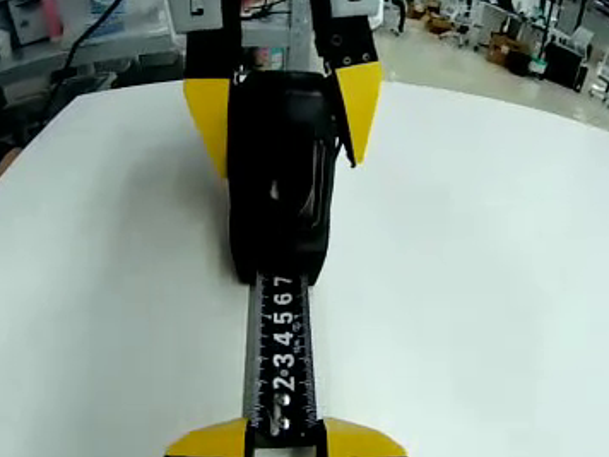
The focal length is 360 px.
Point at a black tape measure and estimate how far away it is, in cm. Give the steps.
Location: (279, 346)
Edges: (254, 360), (312, 360)
Span in pixels = 312 - 254 = 58 px
Real span ≈ 2.2 cm
Depth = focal length · real span / span in pixels = 360 · 2.2 / 58 = 13.7 cm
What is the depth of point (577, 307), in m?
0.17
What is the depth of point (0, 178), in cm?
24.3
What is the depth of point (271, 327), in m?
0.14
